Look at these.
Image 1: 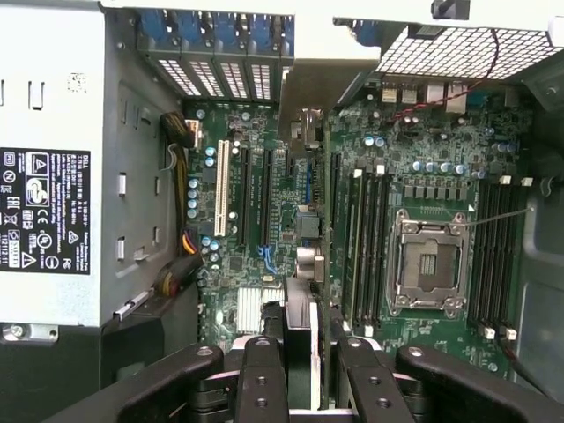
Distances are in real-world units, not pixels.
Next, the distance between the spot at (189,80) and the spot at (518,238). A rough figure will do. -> About 330 mm.
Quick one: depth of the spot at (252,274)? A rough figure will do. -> About 326 mm.
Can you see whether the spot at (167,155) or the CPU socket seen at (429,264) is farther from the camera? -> The CPU socket seen at (429,264).
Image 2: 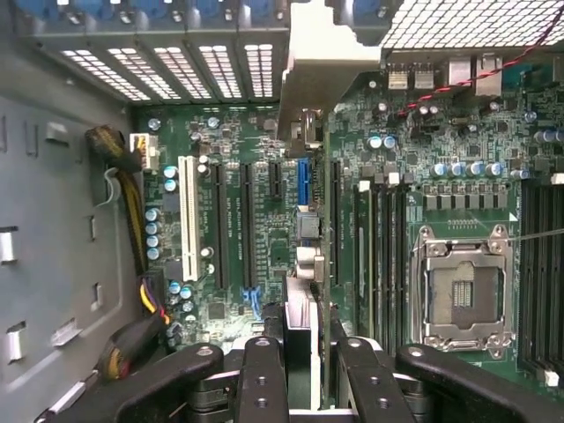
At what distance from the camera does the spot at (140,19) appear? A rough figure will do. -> About 135 mm.
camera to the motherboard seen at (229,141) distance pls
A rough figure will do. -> About 246 mm.
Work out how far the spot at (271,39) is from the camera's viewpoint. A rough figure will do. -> About 146 mm.
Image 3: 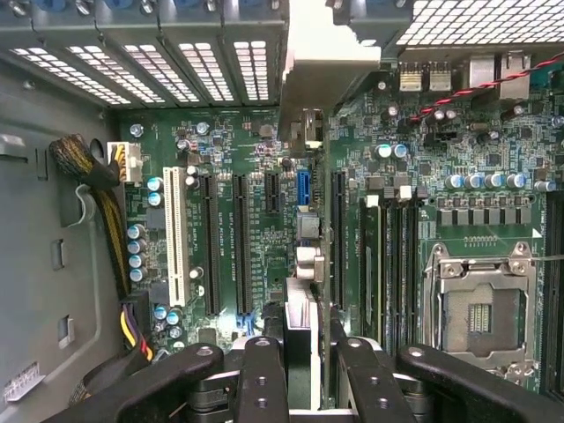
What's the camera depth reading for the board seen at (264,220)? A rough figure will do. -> About 223 mm.
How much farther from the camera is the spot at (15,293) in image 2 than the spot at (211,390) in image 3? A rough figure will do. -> 38 mm.
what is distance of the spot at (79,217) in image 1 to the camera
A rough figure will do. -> About 179 mm.
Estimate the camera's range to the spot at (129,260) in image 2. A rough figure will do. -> About 236 mm.
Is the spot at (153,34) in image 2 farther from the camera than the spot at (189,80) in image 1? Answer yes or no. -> No.
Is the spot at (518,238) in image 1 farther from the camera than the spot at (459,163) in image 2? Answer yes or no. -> Yes.
